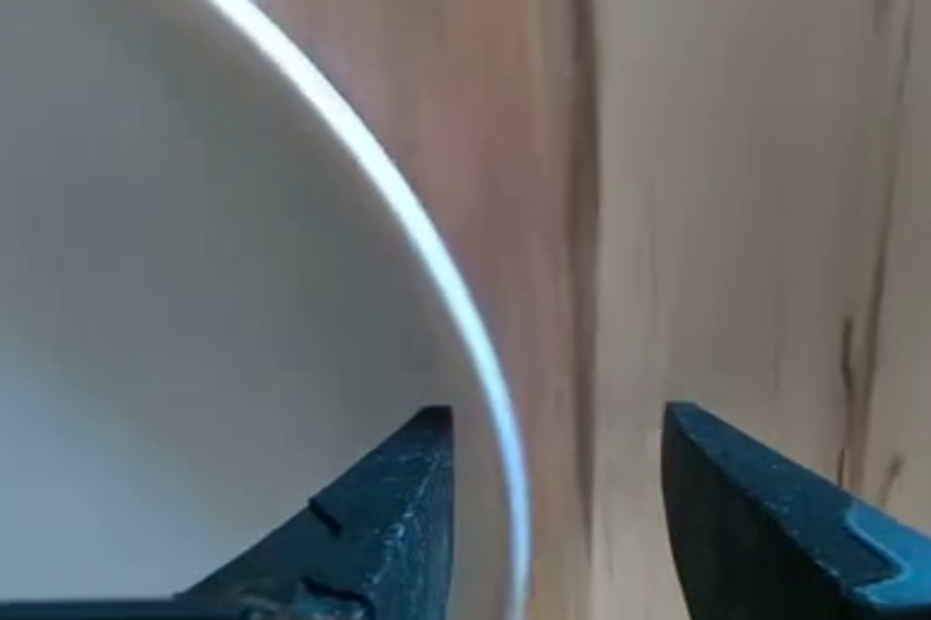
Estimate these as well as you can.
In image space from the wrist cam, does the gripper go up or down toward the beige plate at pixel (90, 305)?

Up

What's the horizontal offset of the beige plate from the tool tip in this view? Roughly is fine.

Left by 73 millimeters

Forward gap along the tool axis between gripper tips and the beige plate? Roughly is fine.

19 millimeters

